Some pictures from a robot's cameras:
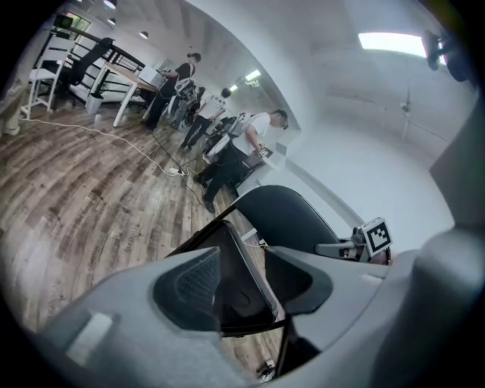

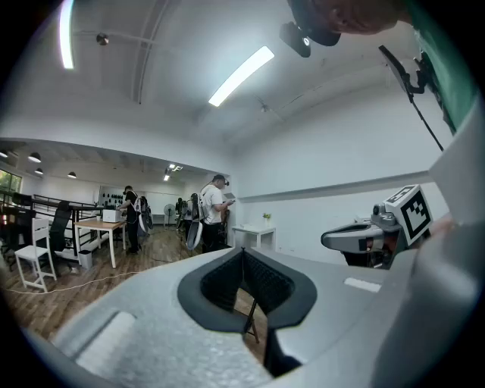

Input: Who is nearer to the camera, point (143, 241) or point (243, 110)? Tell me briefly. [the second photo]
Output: Point (243, 110) is in front.
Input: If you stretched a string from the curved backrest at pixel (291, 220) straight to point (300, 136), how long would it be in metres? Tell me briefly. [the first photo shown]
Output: Approximately 2.65 meters.
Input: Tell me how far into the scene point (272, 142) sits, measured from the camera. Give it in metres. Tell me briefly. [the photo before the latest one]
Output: About 2.82 meters.
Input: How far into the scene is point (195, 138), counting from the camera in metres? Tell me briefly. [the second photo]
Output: Point (195, 138) sits about 2.78 meters away.
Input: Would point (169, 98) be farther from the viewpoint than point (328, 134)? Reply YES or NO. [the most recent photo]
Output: YES
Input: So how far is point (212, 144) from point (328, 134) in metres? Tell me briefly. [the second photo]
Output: Roughly 2.86 meters in a straight line.
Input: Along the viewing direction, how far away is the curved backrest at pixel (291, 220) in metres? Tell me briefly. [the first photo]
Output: It's about 0.32 meters away.
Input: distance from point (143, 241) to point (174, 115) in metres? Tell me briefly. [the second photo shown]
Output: Somewhere around 4.17 meters.
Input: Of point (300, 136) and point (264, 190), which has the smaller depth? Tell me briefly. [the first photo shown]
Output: Going with point (264, 190).
